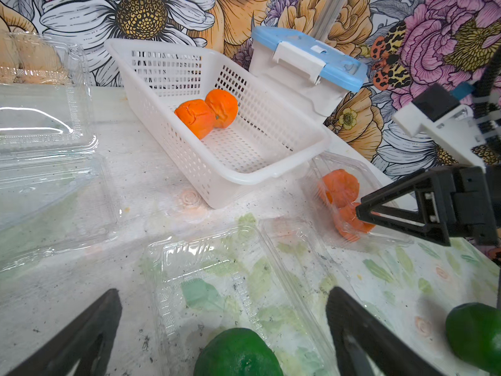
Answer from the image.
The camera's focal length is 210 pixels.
**Question:** Because of the lid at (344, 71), which side of the frame is the safe lane, right or left?
A) left
B) right
**Answer:** A) left

**Question:** If the robot turned its wrist camera as little as possible so that the lid ended up dead centre, would it turn left or right?
A) right
B) left
**Answer:** A) right

